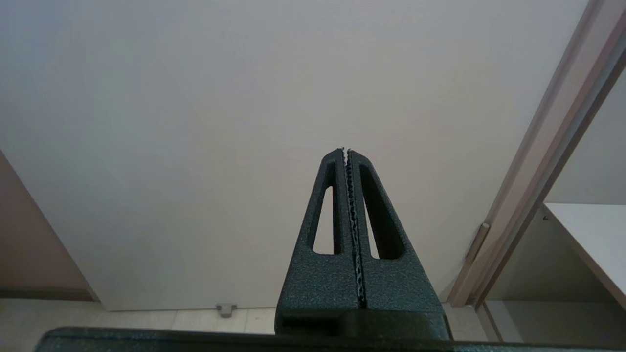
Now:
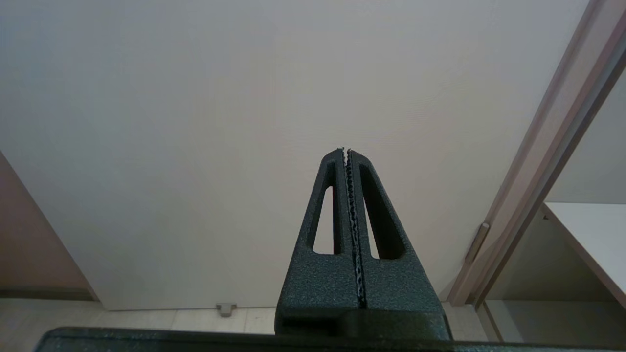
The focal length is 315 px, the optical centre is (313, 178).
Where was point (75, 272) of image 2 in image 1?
[75, 272]
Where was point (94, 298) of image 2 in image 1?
[93, 298]
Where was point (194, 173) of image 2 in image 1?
[194, 173]
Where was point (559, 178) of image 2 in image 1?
[559, 179]
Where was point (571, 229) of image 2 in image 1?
[571, 229]
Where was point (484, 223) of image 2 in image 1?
[484, 223]
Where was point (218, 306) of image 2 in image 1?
[218, 306]
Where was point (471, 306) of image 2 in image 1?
[471, 306]
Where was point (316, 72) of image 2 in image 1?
[315, 73]
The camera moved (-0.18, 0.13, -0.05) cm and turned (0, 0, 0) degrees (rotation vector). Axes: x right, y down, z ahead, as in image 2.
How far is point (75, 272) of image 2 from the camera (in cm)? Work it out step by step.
In image 1: (75, 272)
Lens distortion: small
With the camera's turn undone = (75, 272) rotated by (0, 0, 0) degrees = (75, 272)
Shift in x = 75 - 75 = 0 px, too small to triangulate
Estimated depth ≈ 82.7 cm
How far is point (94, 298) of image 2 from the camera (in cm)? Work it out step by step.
In image 1: (93, 298)
Lens distortion: small
With the camera's turn undone = (93, 298) rotated by (0, 0, 0) degrees = (93, 298)
Shift in x = 93 - 94 = -1 px, too small to triangulate
Estimated depth ≈ 86.2 cm
